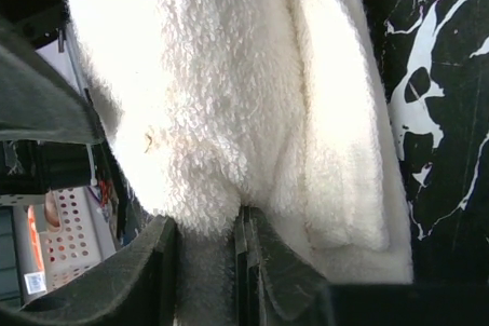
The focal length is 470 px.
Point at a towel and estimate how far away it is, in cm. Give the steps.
Pixel: (239, 97)
Edges: (115, 151), (380, 82)
Apparent size = sqrt((380 - 115)^2 + (151 - 82)^2) = 274 px
True size: about 7.7 cm
Depth = focal length * true size / apparent size = 470 * 7.7 / 274 = 13.2 cm
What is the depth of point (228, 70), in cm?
12.5
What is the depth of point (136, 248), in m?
0.105
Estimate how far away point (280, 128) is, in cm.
13.4
